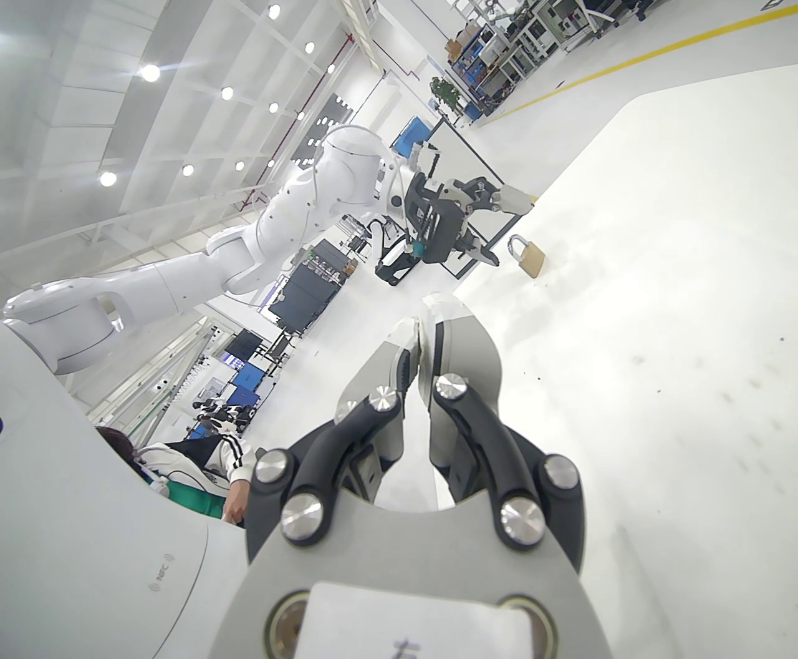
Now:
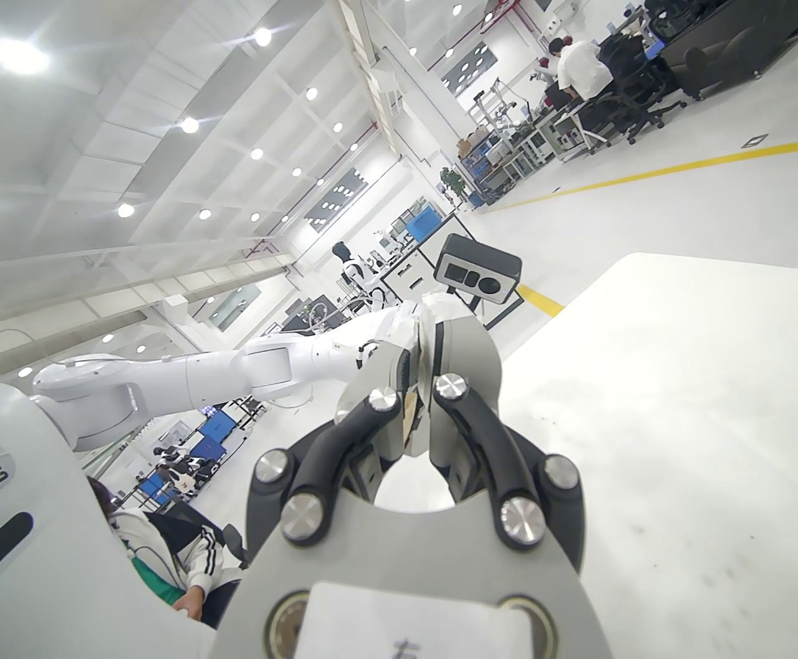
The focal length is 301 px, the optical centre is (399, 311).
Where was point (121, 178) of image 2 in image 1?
[95, 145]
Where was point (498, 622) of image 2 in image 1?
on the gripper
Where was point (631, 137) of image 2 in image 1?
[641, 12]
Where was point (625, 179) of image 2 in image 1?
[636, 60]
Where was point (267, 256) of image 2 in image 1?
[261, 206]
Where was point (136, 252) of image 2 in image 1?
[130, 221]
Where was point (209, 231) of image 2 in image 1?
[197, 188]
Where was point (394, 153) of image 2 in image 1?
[377, 70]
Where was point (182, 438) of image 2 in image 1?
[218, 392]
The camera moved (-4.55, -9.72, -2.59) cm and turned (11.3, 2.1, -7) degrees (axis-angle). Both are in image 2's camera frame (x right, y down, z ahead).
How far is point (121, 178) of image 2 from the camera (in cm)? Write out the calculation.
In image 1: (95, 145)
Lens distortion: too large to triangulate
Depth by eye ≈ 334.1 cm
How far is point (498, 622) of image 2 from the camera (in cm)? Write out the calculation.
In image 1: it moves with the camera, so can't triangulate
Depth by eye ≈ 4.4 cm
